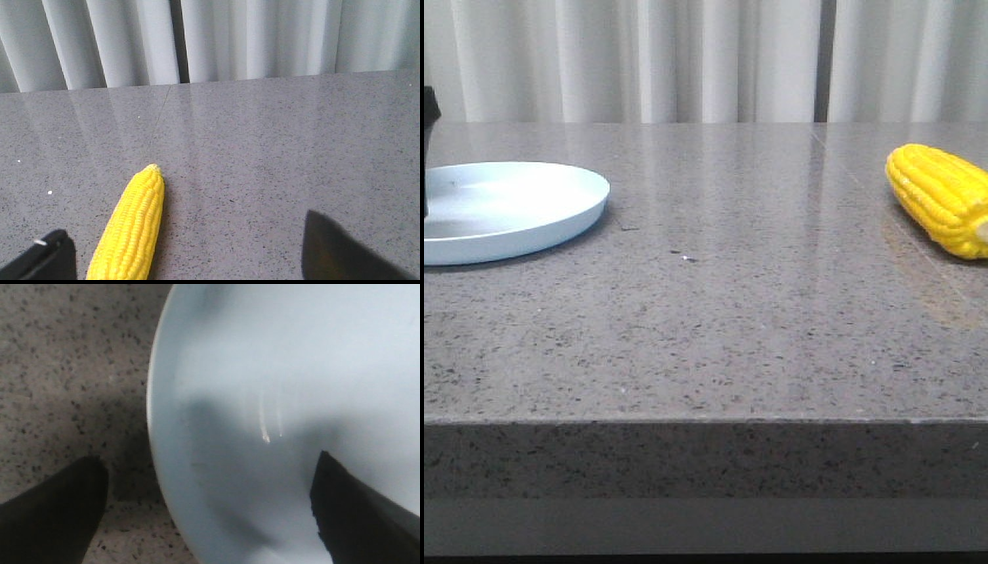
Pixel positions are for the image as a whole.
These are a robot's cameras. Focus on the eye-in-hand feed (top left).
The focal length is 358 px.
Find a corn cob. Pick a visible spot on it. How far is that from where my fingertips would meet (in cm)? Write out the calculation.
Where the fingertips would meet: at (193, 252), depth ≈ 11.7 cm
Corn cob: at (129, 235), depth ≈ 32.1 cm
Forward = object depth − fingertip depth = 32.1 − 11.7 = 20.4 cm
Right of the fingertips ≈ -5.2 cm
Down from the fingertips ≈ 4.1 cm
Distance = √(forward² + right² + down²) = √(20.4² + (-5.2)² + 4.1²) = 21.4 cm
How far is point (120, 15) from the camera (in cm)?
69.5
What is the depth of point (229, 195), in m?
0.422
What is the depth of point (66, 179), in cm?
48.7
